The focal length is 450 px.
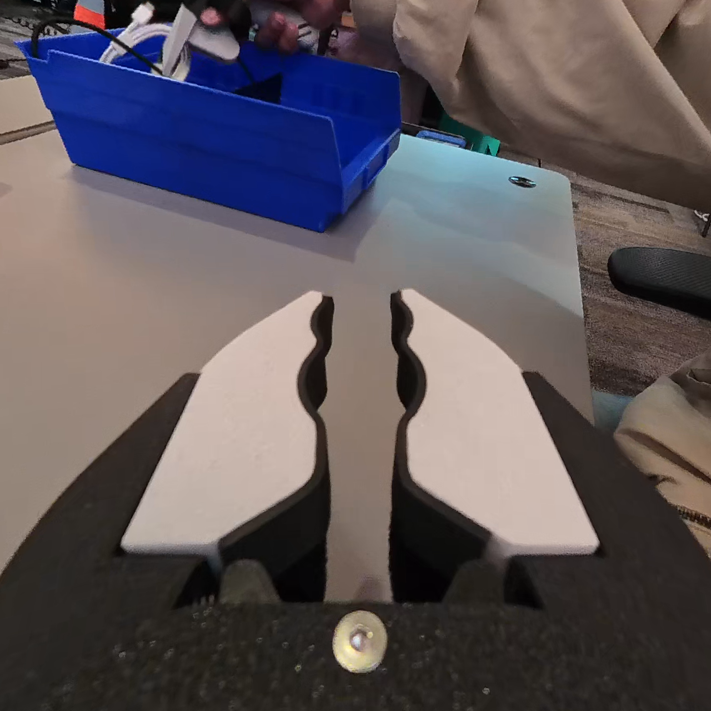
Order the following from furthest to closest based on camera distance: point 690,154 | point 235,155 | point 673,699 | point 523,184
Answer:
point 523,184 > point 235,155 > point 690,154 > point 673,699

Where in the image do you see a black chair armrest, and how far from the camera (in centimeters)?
(682,282), 38.7 centimeters

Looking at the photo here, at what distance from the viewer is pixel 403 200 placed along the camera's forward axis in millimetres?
475

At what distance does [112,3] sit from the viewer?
238.9 centimetres

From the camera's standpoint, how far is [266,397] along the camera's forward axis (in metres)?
0.09

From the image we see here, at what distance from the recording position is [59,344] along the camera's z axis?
10.47 inches

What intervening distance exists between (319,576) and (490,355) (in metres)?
0.14

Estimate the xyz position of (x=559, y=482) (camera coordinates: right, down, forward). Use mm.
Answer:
(32, 20, 72)

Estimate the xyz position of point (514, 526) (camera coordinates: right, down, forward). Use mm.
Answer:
(23, 24, 65)

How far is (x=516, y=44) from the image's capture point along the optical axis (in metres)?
0.31

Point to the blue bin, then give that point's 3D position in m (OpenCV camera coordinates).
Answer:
[204, 138], at (-0.125, -0.182, 0.364)

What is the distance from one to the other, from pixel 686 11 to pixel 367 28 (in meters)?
0.23

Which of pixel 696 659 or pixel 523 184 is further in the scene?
pixel 523 184

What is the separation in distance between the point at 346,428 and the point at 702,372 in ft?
0.91

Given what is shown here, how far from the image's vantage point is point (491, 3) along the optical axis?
30.4cm

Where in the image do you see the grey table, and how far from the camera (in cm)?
(65, 316), 28.4 cm

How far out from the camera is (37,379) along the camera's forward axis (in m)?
0.25

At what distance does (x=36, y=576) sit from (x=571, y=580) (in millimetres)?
70

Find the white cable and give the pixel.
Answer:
[134, 39]

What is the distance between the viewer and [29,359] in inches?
10.05

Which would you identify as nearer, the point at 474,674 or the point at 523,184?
the point at 474,674
